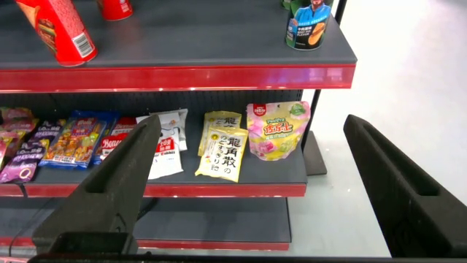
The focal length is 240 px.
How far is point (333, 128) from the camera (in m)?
1.583
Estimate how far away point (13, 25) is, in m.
0.553
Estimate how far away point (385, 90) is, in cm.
172.8
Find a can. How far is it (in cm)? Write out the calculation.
Pixel: (52, 15)
Edge pixels: (40, 38), (77, 13)
Size in the image = √((77 − 40)² + (38 − 13)²) = 45 px
Actual size ≈ 6.6 cm
Distance = focal length × actual size ÷ size in the image = 240 × 6.6 ÷ 45 = 35.2 cm
